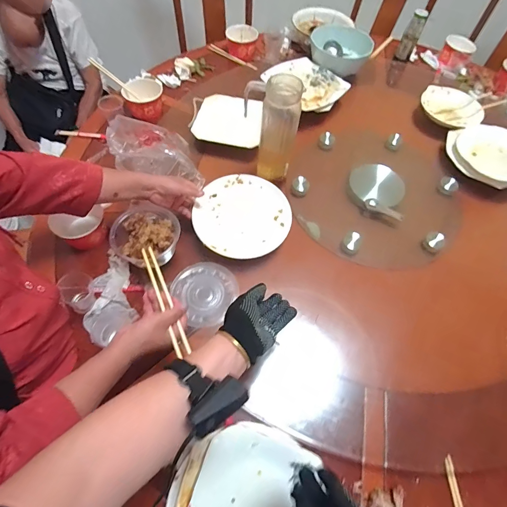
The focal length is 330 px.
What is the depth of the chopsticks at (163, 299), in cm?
55.9
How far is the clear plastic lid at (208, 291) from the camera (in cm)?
67.9
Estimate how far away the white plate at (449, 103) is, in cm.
104.3
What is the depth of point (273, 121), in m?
0.733
